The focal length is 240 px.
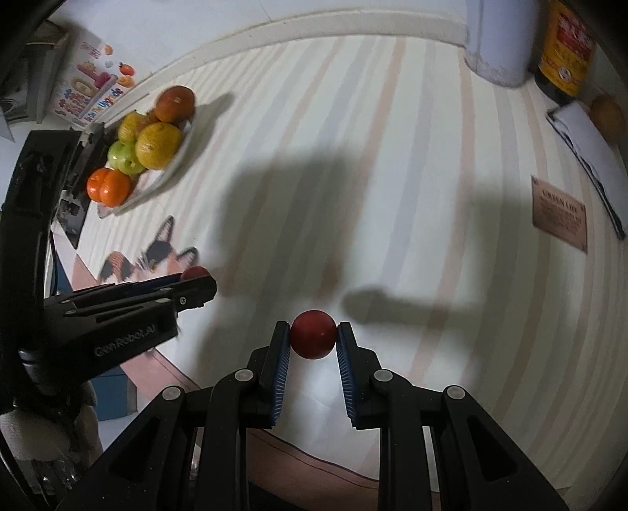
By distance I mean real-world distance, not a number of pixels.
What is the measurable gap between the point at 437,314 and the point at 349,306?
0.204 feet

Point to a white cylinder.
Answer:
(499,43)

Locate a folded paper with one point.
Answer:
(589,157)

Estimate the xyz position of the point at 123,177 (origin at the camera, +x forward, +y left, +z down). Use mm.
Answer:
(266, 288, -138)

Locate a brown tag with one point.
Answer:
[559,214]

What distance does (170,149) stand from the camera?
22.3 cm

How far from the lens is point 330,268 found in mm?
177

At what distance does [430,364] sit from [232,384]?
13.2cm

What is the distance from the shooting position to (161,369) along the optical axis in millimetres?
217

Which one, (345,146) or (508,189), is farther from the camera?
(345,146)

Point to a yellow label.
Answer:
(565, 47)

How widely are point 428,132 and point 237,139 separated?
0.651 ft

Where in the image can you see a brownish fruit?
[608,114]

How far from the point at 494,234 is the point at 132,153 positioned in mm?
432

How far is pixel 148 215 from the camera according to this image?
27.0 centimetres

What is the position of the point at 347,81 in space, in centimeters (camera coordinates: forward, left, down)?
(20.7, -3.8, -20.3)

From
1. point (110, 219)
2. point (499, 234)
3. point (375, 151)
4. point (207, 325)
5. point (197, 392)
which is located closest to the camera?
point (197, 392)

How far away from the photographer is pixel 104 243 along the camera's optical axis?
1.041 feet

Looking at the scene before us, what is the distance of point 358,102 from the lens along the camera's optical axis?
197 mm

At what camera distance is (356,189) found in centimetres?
18.1

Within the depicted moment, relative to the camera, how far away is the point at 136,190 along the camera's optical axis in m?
0.285

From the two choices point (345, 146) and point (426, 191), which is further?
point (345, 146)
